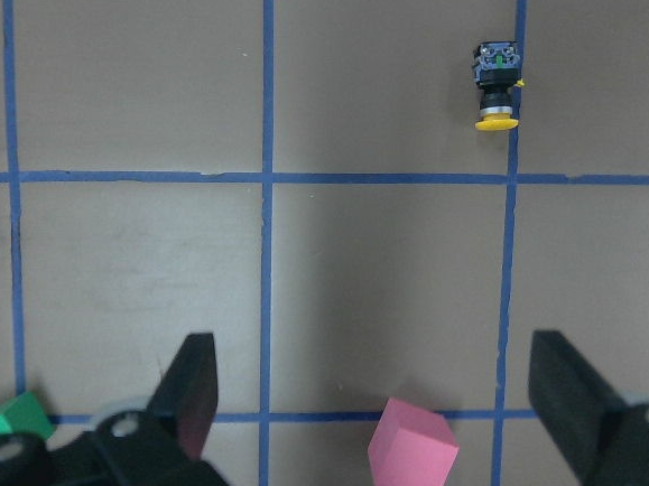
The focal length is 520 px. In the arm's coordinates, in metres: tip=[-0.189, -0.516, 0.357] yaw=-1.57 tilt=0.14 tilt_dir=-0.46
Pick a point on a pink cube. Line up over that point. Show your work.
Pink cube: at (413, 447)
Spot straight below the gripper: (331, 226)
Gap right in the image ≈ 0.067 m
Gap up in the image ≈ -0.194 m
Image right, in the arm's axes = (cos(yaw), sin(yaw)) = (cos(-1.57), sin(-1.57)) = (0.001, -1.000)
Image up, in the arm's axes = (-sin(yaw), cos(yaw)) = (1.000, 0.001)
Move = gap right · image right + gap up · image up = 0.067 · (0.001, -1.000) + (-0.194) · (1.000, 0.001) = (-0.194, -0.067) m
Target = tip + move = (-0.189, -0.516) + (-0.194, -0.067) = (-0.383, -0.583) m
Distance to move = √((-0.194)² + (-0.067)²) = 0.205 m
Lined up already (within 0.02 m)? 0.205 ≥ 0.02, so no
